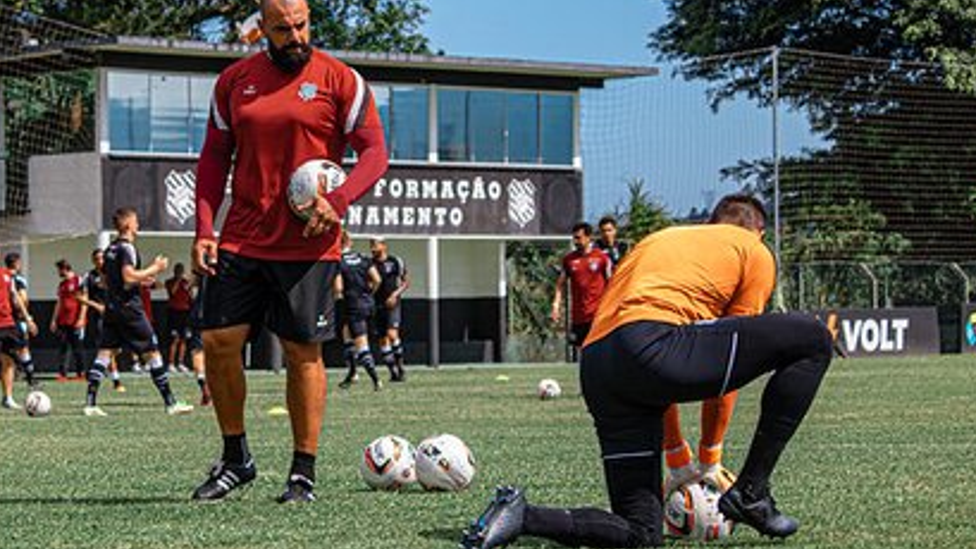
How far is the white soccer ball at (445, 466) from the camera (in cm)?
982.0
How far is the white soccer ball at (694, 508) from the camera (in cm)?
769.5
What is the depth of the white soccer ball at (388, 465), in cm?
993.0
